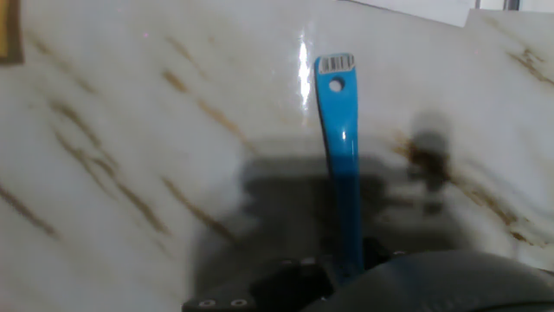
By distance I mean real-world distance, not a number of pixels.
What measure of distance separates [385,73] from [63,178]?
227mm

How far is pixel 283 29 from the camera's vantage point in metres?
0.26

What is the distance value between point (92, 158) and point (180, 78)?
8.0cm

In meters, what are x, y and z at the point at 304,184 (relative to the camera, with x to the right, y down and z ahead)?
(0.015, 0.018, 0.267)

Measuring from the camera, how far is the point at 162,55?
0.26 m

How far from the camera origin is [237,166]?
266 millimetres

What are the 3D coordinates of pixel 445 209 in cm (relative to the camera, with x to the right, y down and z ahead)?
(11.2, 3.5, 27.0)

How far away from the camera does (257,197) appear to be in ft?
0.88

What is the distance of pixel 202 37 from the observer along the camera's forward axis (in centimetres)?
25.6

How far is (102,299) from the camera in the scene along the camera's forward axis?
0.28m

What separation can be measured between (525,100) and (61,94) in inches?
12.16

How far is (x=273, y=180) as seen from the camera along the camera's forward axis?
26.7cm

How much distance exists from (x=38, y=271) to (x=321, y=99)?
22.9 centimetres

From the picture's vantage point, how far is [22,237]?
10.65 inches

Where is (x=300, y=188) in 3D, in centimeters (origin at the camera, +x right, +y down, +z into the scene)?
(1.3, 2.1, 26.8)

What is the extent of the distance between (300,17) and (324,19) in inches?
0.60

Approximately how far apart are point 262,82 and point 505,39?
16.3 centimetres

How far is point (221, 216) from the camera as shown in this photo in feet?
0.88
